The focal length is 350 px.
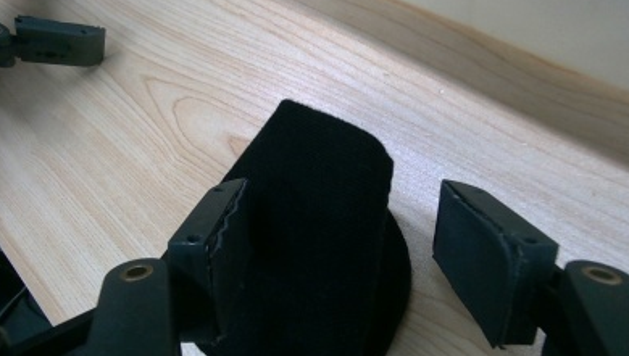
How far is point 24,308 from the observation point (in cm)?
26.5

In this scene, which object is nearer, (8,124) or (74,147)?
(74,147)

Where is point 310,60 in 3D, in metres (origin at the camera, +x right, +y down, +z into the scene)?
(-0.002, -0.055, 0.164)

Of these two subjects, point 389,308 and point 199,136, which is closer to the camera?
point 389,308

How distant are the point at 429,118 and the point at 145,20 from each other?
17.6 centimetres

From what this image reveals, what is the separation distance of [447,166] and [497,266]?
66mm

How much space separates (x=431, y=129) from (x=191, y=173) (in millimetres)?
111

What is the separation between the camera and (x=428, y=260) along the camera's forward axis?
0.417 ft

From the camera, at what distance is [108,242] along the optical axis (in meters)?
0.174

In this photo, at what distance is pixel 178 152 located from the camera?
175 mm

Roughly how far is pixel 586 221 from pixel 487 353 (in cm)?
5.4

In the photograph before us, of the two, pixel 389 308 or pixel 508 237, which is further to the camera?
pixel 389 308

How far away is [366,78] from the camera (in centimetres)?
15.3

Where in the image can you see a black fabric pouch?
(318, 231)

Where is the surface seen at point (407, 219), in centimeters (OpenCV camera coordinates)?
(3.5, 1.6, 13.3)

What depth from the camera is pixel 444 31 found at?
0.147 metres

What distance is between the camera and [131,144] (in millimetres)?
186

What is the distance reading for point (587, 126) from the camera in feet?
0.399
